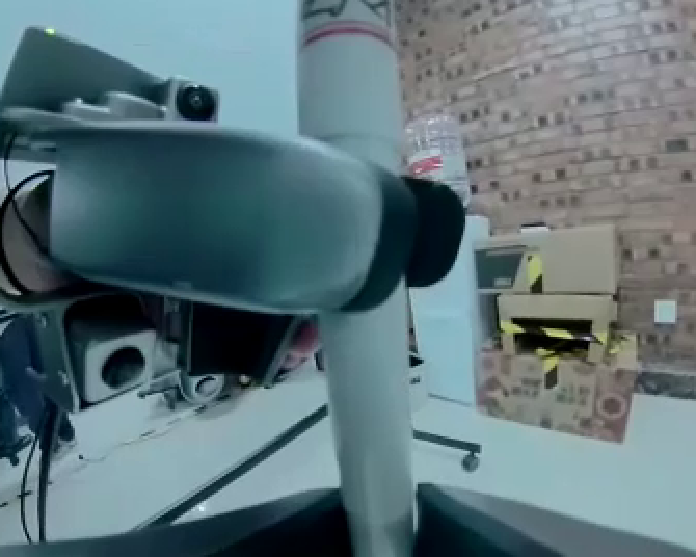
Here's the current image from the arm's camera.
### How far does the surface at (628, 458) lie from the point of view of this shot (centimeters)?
67.6

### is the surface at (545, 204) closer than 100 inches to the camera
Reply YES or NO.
YES

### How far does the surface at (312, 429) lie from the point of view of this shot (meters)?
1.329

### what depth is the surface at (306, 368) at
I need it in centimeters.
210.7

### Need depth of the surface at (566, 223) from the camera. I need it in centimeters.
114.1

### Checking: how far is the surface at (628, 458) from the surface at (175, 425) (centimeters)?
214.6

